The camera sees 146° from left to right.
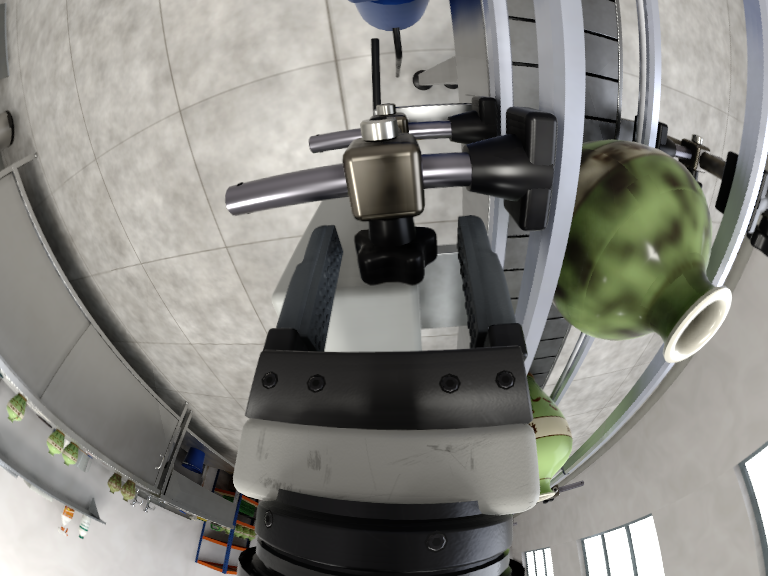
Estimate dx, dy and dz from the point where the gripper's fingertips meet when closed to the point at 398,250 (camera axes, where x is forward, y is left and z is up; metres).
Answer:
(-0.024, 0.001, -0.010)

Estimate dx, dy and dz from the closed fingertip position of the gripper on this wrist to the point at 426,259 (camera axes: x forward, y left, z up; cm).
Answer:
(-1.5, -1.0, -1.3)

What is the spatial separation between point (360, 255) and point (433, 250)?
0.095ft

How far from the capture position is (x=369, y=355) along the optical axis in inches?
2.83

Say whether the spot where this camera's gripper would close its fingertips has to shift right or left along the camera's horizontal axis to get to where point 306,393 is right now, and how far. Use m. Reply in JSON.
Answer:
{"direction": "left", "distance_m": 0.024}

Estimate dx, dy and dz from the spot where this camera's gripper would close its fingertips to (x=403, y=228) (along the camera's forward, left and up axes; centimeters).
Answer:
(-2.5, -0.1, -0.3)

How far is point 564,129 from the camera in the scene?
7.7cm

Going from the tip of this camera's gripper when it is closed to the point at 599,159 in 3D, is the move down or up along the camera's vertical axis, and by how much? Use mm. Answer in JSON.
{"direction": "up", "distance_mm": 41}

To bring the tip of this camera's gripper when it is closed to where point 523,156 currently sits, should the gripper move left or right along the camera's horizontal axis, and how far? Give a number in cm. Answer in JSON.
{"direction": "right", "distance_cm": 3.9}

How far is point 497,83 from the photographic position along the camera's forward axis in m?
0.146

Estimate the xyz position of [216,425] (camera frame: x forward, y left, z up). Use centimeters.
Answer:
(233.2, 158.4, -130.0)

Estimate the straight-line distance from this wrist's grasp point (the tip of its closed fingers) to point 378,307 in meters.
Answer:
0.056

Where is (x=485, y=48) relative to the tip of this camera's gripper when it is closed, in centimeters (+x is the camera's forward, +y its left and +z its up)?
(3.5, -6.9, 15.4)

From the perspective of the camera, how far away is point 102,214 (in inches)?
40.08

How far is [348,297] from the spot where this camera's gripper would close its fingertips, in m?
0.056

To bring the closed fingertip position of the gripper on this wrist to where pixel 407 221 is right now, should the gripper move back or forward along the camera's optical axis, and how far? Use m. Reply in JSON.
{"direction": "back", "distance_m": 0.025}

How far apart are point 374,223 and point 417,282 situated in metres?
0.026

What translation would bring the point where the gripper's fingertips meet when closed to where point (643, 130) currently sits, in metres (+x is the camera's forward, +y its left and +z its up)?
(0.020, -0.196, 0.099)

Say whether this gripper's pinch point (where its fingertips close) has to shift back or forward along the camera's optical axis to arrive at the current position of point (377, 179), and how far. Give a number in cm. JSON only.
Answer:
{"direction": "back", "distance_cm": 4.0}

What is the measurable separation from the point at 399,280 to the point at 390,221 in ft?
0.072
